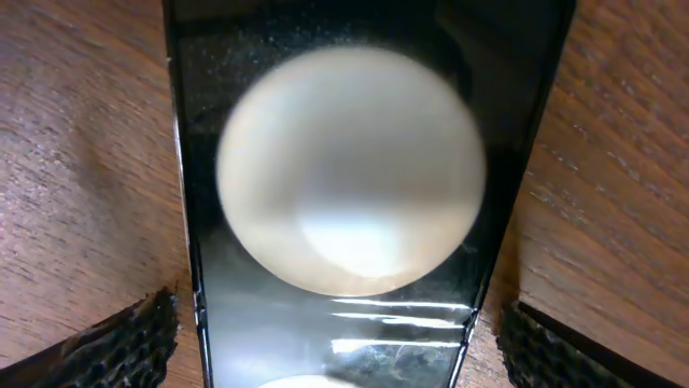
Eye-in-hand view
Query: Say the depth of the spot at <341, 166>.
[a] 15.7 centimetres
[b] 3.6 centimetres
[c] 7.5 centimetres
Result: [c] 7.5 centimetres
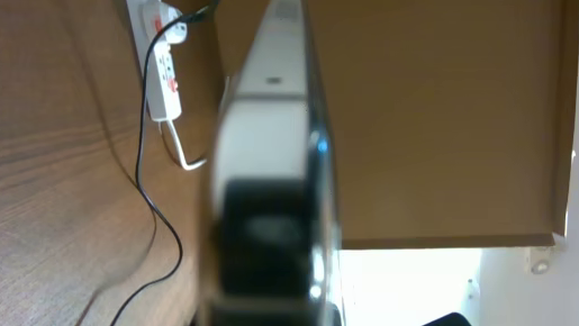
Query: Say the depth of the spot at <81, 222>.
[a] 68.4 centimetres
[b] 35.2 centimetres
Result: [b] 35.2 centimetres
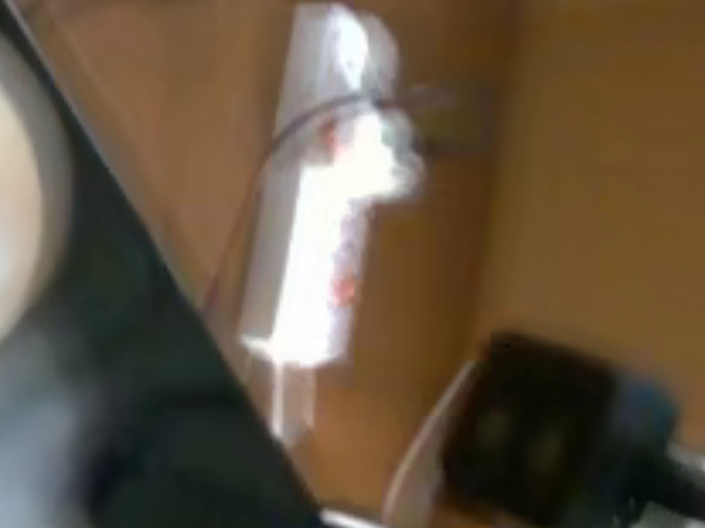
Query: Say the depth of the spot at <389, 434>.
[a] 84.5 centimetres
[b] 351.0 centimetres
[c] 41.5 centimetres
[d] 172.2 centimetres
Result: [a] 84.5 centimetres
